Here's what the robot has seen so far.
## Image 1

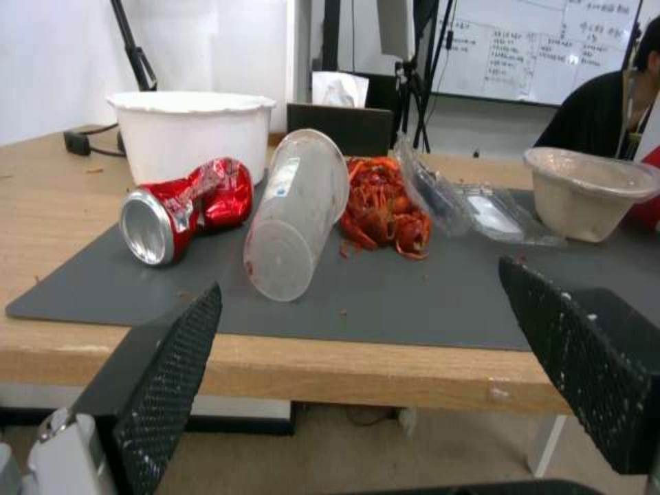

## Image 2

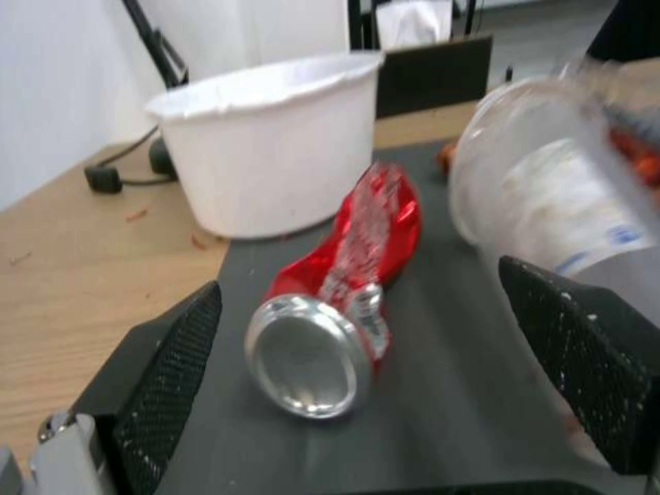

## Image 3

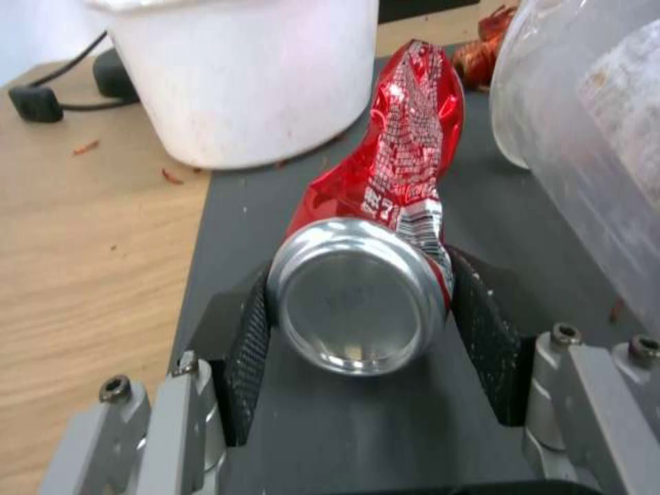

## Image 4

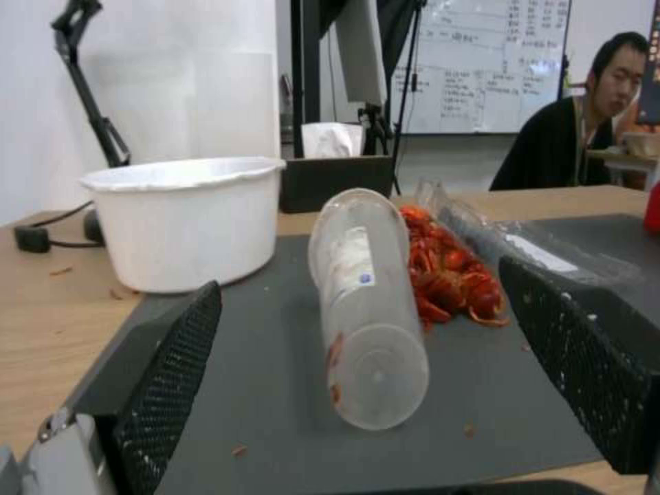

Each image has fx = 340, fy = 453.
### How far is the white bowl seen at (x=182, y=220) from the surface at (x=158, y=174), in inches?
About 7.6 inches.

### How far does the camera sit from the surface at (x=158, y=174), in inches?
About 18.8 inches.

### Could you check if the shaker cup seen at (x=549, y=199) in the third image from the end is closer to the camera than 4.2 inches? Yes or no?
No.

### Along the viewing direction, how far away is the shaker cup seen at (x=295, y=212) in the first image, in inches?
About 10.6 inches.

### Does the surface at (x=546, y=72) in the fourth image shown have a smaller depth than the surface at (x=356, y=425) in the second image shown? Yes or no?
No.

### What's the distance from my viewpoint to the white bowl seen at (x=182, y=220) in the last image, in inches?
About 12.8 inches.

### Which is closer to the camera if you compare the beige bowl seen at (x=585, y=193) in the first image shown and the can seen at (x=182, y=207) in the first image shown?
The can.

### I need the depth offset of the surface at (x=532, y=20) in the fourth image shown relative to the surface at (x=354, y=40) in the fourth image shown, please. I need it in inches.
About 45.4 inches.

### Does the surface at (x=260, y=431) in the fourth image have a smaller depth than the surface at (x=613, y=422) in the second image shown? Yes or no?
No.

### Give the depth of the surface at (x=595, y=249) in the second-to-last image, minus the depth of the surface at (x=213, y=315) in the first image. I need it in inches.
0.9 inches.

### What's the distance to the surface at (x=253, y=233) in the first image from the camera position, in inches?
About 10.4 inches.

